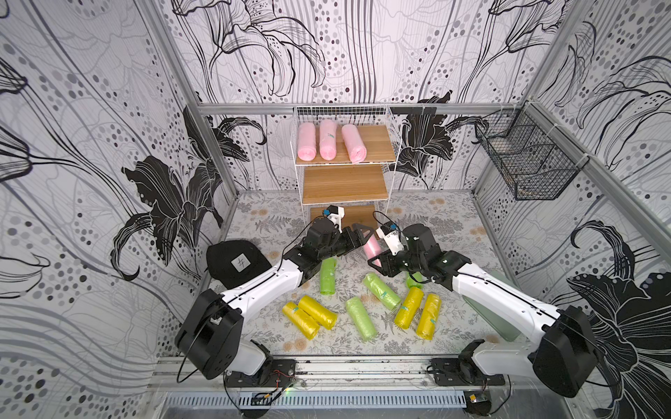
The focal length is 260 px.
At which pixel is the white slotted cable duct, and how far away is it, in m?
(313, 399), 0.716 m
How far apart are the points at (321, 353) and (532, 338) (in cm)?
56.8
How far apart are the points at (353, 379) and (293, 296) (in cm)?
32.7
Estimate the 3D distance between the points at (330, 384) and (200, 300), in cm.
49.6
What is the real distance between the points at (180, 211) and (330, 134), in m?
0.582
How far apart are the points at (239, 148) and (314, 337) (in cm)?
80.8
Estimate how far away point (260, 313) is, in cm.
87.4
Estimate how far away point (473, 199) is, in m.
1.235
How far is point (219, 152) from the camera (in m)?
1.080
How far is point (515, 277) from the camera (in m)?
1.002
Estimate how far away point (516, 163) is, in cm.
91.6
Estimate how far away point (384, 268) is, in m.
0.718
